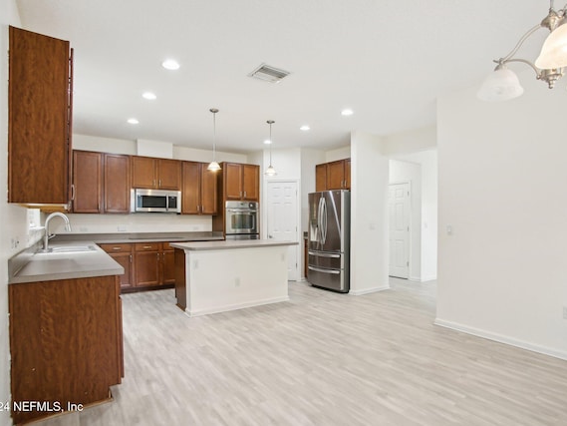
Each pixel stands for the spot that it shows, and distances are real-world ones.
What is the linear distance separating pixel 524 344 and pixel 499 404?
1.30 m

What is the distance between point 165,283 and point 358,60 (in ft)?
15.8

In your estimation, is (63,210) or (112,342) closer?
(112,342)

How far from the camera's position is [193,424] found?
1.97 m

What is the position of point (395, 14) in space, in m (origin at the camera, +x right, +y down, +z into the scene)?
(0.80, -1.41, 2.23)

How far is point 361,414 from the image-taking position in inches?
79.8

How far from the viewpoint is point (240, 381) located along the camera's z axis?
2.48m

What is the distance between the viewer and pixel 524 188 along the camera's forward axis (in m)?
3.09

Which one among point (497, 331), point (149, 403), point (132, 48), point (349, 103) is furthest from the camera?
point (349, 103)

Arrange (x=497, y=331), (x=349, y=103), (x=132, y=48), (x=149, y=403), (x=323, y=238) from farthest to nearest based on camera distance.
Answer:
(x=323, y=238) → (x=349, y=103) → (x=497, y=331) → (x=132, y=48) → (x=149, y=403)

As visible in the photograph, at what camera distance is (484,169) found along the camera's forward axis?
3.39 meters

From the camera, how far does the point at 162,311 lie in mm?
4363

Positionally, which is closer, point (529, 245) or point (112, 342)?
point (112, 342)

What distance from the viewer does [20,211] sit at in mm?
2723

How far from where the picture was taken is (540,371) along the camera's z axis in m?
2.57

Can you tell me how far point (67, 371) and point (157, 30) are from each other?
2519 millimetres

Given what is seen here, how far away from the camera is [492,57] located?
2.81m

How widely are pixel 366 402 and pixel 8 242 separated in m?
2.65

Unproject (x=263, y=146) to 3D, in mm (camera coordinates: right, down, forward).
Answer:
(-405, -1367, 6502)

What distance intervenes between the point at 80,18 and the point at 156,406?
2799 millimetres

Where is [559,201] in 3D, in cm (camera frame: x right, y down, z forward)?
(256, -11, 287)

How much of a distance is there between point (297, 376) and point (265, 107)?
3209 millimetres

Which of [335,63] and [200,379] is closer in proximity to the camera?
[200,379]
